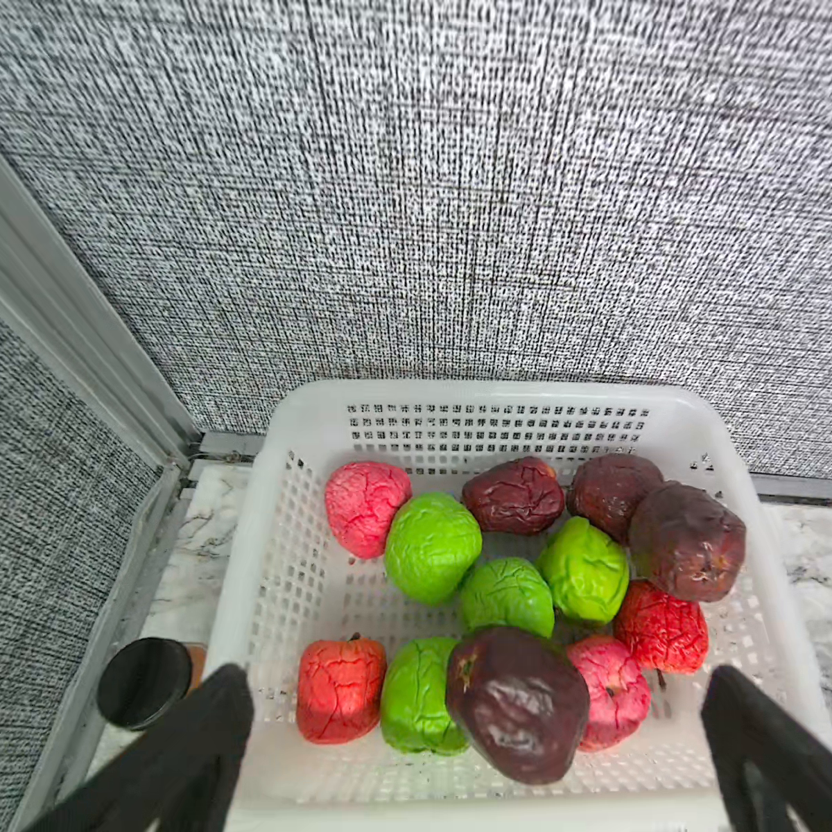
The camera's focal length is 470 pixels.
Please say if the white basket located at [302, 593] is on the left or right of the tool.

left

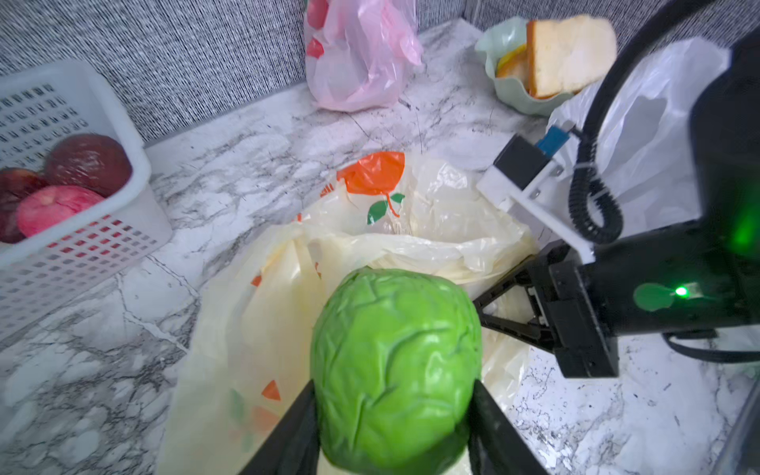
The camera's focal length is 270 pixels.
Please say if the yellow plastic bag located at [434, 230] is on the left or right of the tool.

right

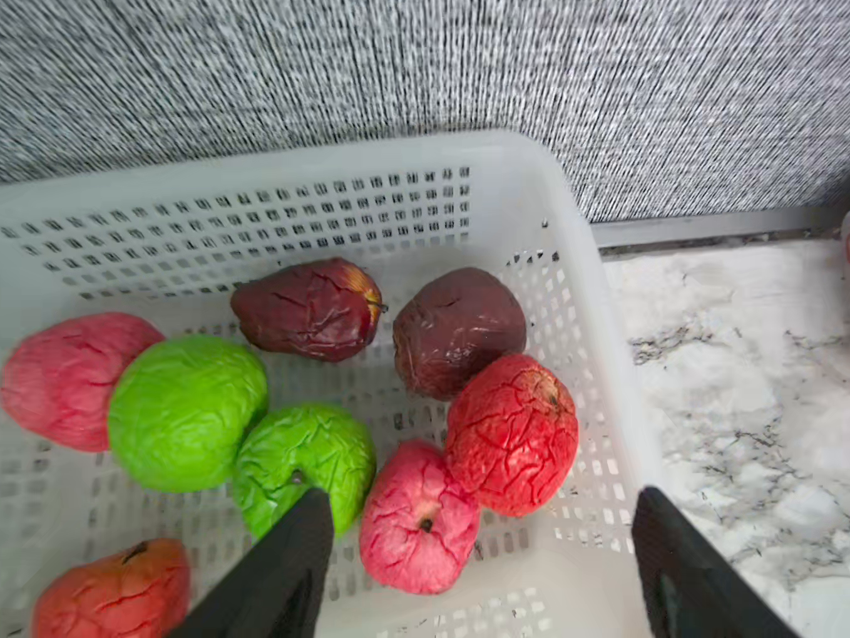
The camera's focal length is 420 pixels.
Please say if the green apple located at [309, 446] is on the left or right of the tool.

left

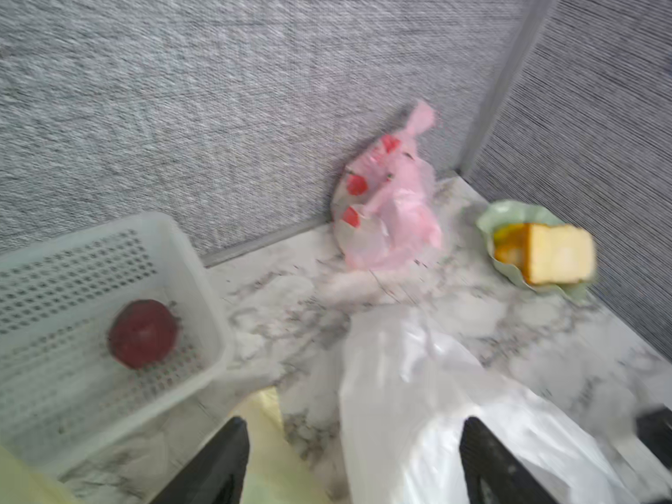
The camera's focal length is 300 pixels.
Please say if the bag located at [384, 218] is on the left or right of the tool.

right

